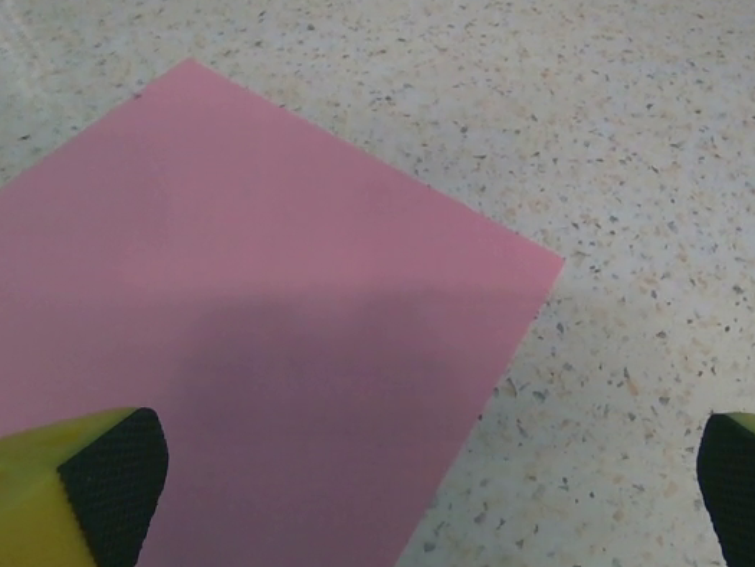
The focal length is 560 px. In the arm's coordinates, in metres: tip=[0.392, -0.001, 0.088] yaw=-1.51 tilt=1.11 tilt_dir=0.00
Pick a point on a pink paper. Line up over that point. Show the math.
Pink paper: pixel (207, 262)
Going straight down, the gripper lands at: (402, 520)
Error right in the image ≈ -0.070 m
Error up in the image ≈ 0.078 m
Image right, in the arm's axes = (cos(yaw), sin(yaw)) = (cos(-1.51), sin(-1.51)) = (0.061, -0.998)
Image up, in the arm's axes = (-sin(yaw), cos(yaw)) = (0.998, 0.061)
Move = error right · image right + error up · image up = -0.070 · (0.061, -0.998) + 0.078 · (0.998, 0.061) = (0.074, 0.075) m
Target = tip + move = (0.392, -0.001) + (0.074, 0.075) = (0.466, 0.074) m
Distance to move = √(0.074² + 0.075²) = 0.105 m
Already lined up (within 0.02 m)? 0.105 ≥ 0.02, so no
